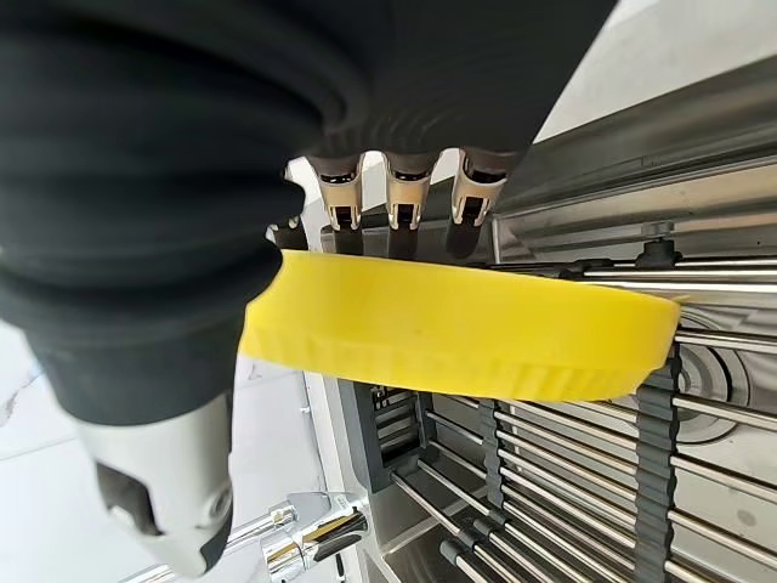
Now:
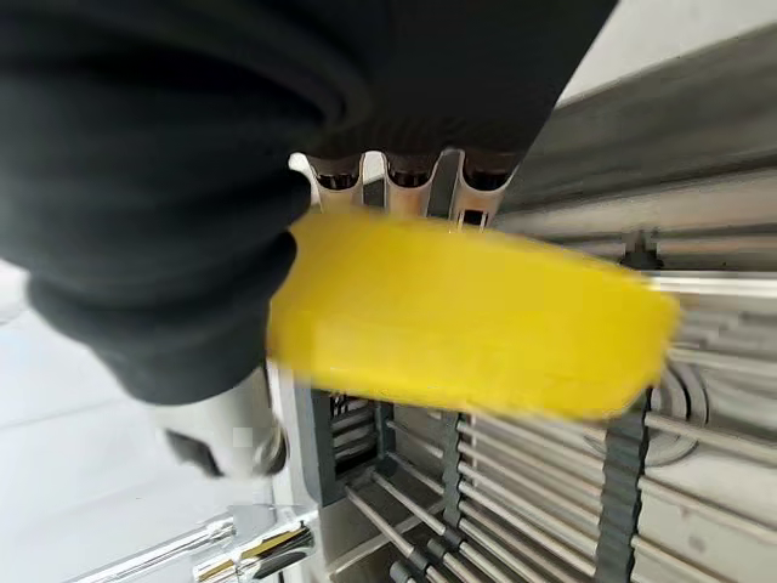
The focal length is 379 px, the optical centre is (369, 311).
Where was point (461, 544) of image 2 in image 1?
[507, 524]
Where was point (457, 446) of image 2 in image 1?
[495, 433]
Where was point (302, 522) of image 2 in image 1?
[355, 508]
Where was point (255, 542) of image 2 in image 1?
[313, 527]
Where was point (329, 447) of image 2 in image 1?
[375, 438]
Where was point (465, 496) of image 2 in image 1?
[507, 479]
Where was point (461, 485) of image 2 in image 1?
[503, 469]
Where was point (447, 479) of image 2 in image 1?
[488, 464]
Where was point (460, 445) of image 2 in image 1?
[499, 432]
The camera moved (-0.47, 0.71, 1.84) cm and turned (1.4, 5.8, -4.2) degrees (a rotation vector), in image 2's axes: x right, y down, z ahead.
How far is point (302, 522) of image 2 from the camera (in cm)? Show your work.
In image 1: (355, 508)
Lens distortion: small
Without the rotation = (355, 508) rotated by (-1.4, -5.8, 4.2) degrees = (301, 519)
Disparity in y = 519 - 522 = -3 px, too small to triangulate
Depth by eye ≈ 35.6 cm
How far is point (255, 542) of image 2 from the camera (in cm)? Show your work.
In image 1: (313, 527)
Lens distortion: small
Without the rotation = (313, 527) rotated by (-1.4, -5.8, 4.2) degrees = (255, 538)
Disparity in y = 538 - 542 = -4 px, too small to triangulate
Depth by eye ≈ 33.5 cm
